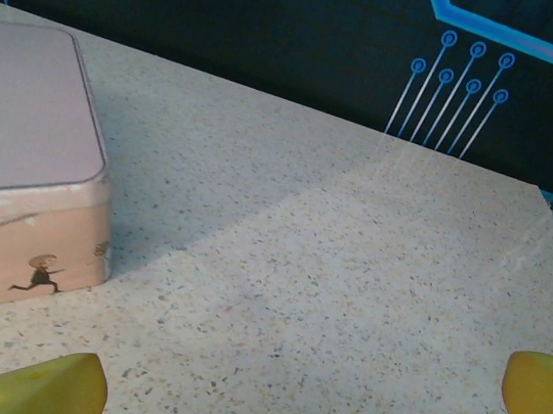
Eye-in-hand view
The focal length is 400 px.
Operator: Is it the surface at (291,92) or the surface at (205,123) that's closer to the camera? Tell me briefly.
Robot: The surface at (205,123) is nearer.
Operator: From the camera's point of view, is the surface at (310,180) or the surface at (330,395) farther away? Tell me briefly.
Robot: Probably the surface at (310,180).
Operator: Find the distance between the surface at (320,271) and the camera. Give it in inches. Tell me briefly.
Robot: I'd say 12.2 inches.
